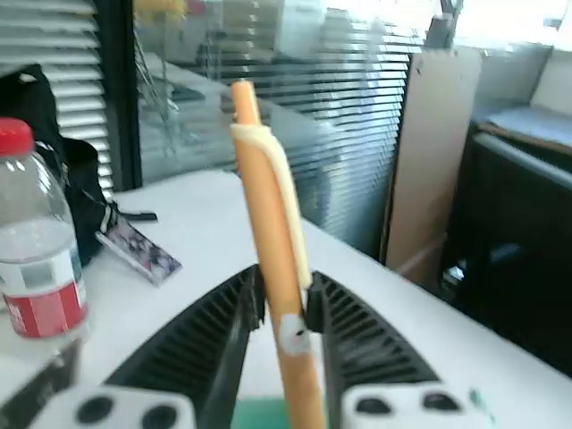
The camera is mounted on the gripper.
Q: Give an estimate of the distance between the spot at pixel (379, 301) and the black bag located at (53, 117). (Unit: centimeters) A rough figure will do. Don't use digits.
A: forty-two centimetres
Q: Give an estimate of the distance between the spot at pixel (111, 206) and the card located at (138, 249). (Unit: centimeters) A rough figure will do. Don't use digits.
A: six centimetres
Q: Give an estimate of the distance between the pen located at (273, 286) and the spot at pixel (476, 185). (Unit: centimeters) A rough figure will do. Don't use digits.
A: fifty centimetres
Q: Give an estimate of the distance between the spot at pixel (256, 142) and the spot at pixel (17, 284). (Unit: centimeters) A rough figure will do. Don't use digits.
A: twenty-nine centimetres
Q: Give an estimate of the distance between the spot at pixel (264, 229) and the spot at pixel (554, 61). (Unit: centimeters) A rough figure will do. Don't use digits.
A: one hundred ninety-seven centimetres
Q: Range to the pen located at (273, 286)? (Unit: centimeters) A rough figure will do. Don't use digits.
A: thirteen centimetres
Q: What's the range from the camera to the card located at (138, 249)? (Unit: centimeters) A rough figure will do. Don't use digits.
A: forty-eight centimetres
